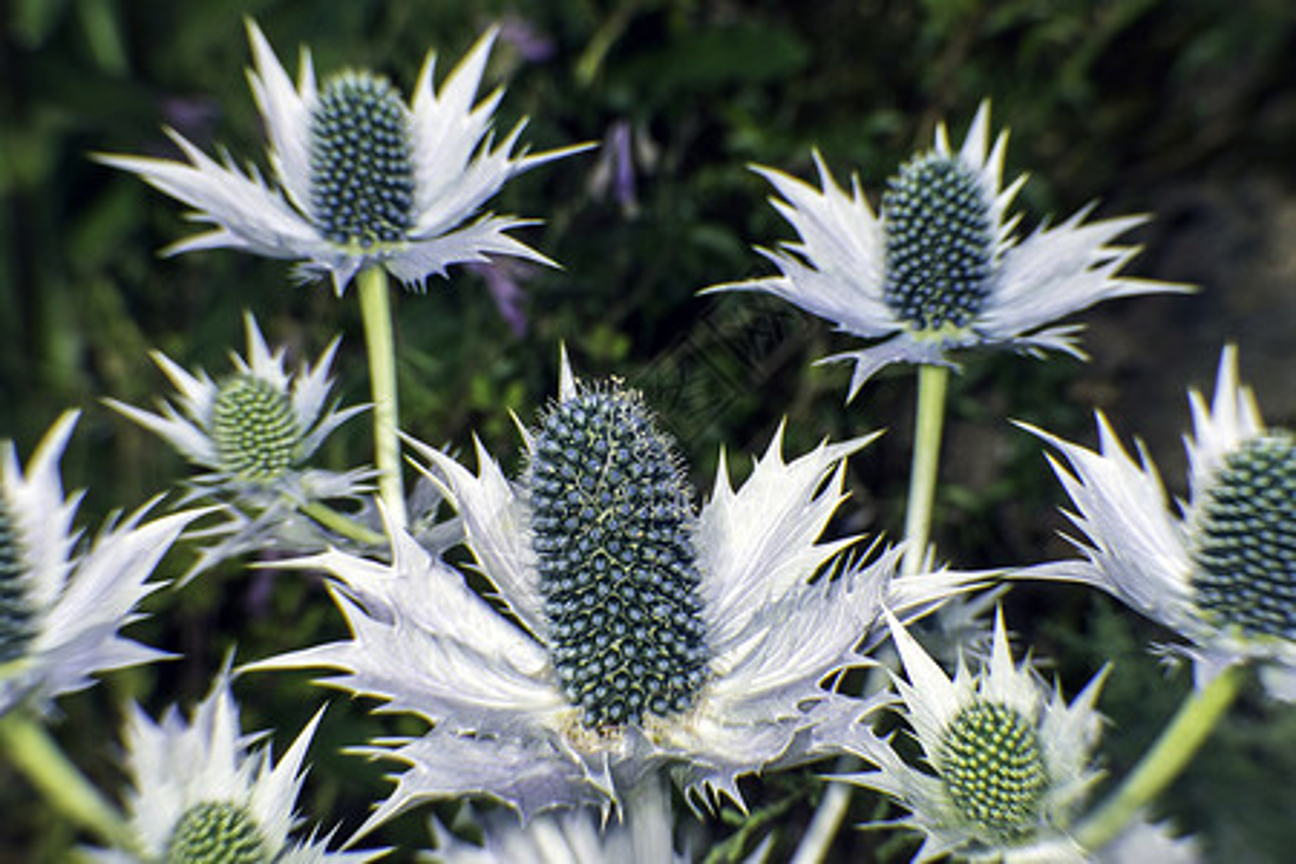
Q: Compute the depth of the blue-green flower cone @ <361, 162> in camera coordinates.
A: approx. 333 millimeters
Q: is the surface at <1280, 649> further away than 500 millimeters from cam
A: nope
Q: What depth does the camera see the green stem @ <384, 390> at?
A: approx. 303 millimeters
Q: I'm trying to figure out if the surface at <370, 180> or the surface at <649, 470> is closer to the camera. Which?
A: the surface at <649, 470>
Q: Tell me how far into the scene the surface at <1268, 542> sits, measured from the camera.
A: approx. 279 millimeters
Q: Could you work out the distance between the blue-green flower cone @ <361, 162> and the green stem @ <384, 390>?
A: approx. 54 millimeters
